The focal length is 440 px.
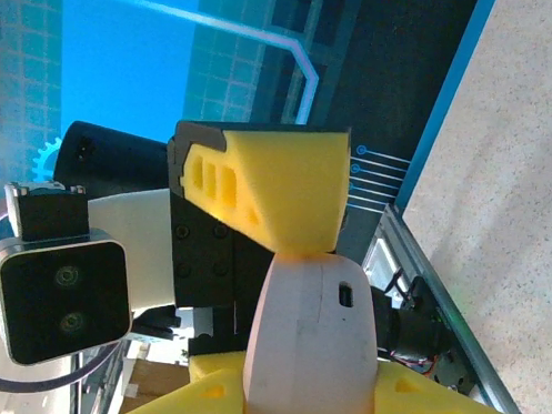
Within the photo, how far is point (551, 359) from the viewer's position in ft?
1.219

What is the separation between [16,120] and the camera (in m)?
0.741

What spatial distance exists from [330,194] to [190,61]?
0.661 metres

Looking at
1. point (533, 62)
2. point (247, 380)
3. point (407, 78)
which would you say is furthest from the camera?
point (407, 78)

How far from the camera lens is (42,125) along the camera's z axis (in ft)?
2.449

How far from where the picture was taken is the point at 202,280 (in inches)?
7.02

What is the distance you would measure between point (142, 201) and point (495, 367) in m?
0.422

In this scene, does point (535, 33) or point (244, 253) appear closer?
point (244, 253)

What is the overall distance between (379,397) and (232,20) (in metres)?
0.695

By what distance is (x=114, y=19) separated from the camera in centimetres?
67.8

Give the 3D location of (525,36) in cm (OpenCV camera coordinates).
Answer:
(30.4, -20.8, 51.7)

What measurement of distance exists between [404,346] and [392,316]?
40 mm

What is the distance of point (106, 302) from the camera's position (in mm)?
163

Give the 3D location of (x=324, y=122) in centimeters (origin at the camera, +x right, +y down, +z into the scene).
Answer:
(8.6, -14.6, 75.8)

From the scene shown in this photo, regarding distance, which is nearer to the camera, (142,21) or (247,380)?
(247,380)

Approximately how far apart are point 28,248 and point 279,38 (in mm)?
621

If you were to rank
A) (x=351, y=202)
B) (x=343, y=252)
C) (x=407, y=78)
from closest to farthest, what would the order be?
(x=407, y=78), (x=351, y=202), (x=343, y=252)

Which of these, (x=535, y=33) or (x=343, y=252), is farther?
(x=343, y=252)

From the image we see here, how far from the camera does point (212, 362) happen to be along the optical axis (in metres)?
0.160

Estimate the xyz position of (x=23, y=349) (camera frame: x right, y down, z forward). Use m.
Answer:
(-0.085, 0.048, 0.149)

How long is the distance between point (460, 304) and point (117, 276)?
1.562 ft

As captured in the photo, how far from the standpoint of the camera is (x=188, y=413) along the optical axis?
0.070 metres

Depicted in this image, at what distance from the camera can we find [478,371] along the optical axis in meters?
0.463
